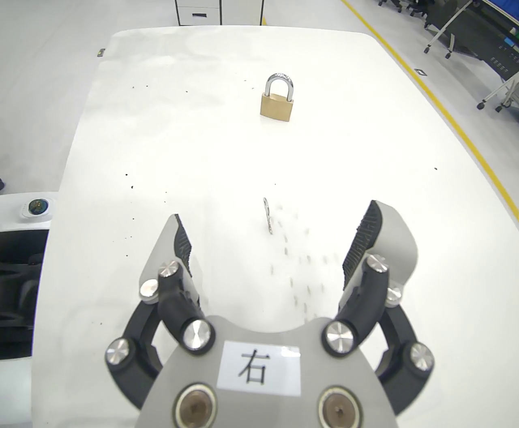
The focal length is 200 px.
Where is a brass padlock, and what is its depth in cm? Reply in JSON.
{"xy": [276, 107], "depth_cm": 26.6}
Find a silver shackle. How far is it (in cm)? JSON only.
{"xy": [278, 76], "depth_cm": 24.0}
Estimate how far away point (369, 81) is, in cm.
35.4
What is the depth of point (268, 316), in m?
0.171
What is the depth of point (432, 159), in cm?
27.8
